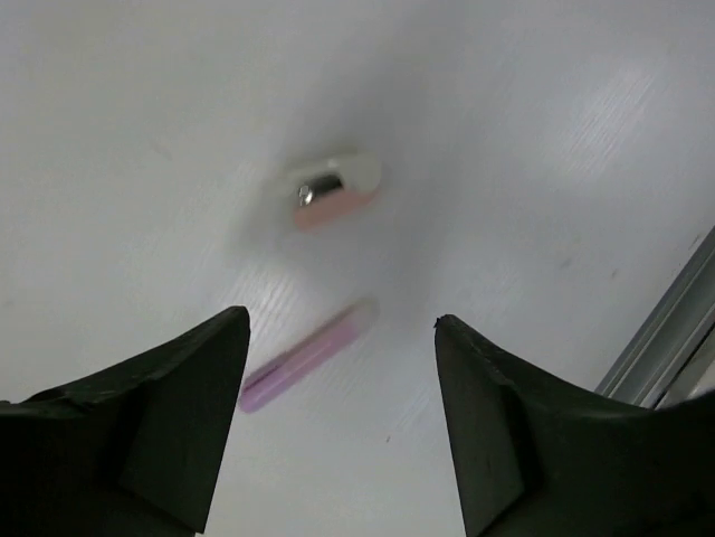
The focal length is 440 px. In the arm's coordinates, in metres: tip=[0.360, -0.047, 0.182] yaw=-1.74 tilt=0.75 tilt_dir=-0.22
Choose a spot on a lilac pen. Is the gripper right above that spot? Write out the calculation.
Lilac pen: pixel (272, 379)
Spot straight below the gripper: (339, 264)
Error right in the image ≈ -0.049 m
Error up in the image ≈ -0.085 m
Image right, in the arm's axes = (cos(yaw), sin(yaw)) = (cos(-1.74), sin(-1.74)) = (-0.168, -0.986)
Image up, in the arm's axes = (-sin(yaw), cos(yaw)) = (0.986, -0.168)
Move = error right × image right + error up × image up = -0.049 × (-0.168, -0.986) + (-0.085) × (0.986, -0.168) = (-0.076, 0.063) m
Target = tip + move = (0.360, -0.047) + (-0.076, 0.063) = (0.284, 0.016) m
Length of the move = √((-0.076)² + 0.063²) = 0.099 m
Lined up (within 0.02 m)? 0.099 ≥ 0.02, so no
